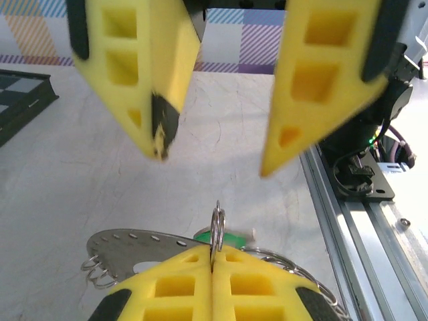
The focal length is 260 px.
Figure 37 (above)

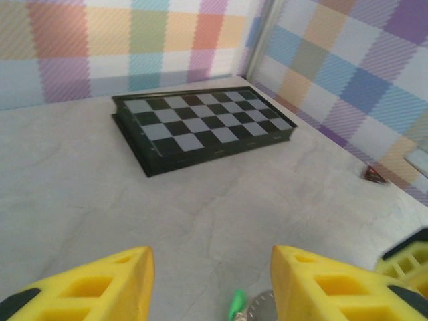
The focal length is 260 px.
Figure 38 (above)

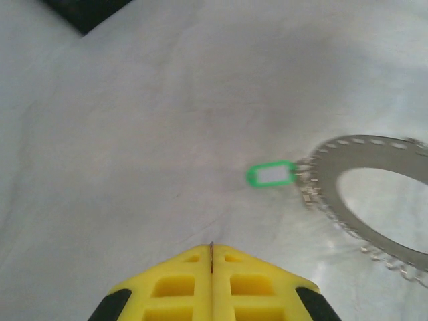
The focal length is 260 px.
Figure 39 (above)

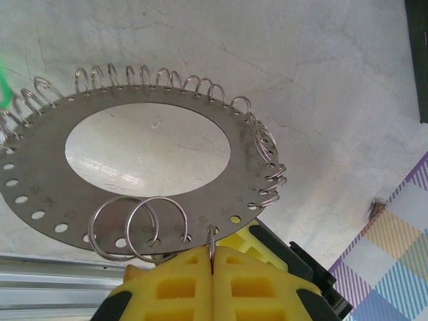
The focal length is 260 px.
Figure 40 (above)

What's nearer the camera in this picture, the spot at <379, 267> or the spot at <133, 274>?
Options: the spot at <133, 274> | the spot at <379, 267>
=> the spot at <133, 274>
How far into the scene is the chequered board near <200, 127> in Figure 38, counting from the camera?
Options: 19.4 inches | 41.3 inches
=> 19.4 inches
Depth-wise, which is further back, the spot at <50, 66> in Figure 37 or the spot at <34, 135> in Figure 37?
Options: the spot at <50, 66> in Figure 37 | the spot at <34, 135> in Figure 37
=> the spot at <50, 66> in Figure 37
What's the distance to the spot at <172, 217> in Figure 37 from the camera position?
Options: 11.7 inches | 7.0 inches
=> 11.7 inches
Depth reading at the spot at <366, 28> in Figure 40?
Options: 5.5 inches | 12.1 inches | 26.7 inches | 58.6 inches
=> 12.1 inches
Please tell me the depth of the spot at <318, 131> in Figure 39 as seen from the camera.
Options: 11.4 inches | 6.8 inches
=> 11.4 inches
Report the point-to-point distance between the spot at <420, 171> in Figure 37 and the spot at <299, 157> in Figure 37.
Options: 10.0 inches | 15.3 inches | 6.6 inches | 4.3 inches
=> 6.6 inches
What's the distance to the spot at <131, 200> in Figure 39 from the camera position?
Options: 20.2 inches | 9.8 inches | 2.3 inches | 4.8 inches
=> 9.8 inches
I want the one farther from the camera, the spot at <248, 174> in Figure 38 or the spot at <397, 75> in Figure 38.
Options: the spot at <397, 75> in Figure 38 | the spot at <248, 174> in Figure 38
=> the spot at <397, 75> in Figure 38
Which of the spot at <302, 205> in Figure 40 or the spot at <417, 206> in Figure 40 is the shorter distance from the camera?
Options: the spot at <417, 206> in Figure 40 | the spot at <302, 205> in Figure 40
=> the spot at <302, 205> in Figure 40
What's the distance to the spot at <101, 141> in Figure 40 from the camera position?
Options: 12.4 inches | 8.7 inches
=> 8.7 inches
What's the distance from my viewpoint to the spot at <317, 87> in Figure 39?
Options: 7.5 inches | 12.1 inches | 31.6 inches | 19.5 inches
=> 12.1 inches
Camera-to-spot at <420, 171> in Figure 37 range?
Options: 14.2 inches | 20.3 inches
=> 14.2 inches
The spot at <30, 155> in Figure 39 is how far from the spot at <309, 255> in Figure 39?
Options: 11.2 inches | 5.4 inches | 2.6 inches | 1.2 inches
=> 11.2 inches
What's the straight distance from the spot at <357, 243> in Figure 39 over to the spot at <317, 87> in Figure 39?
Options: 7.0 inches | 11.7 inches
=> 7.0 inches
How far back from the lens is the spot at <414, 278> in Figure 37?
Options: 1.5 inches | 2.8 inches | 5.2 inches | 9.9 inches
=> 9.9 inches
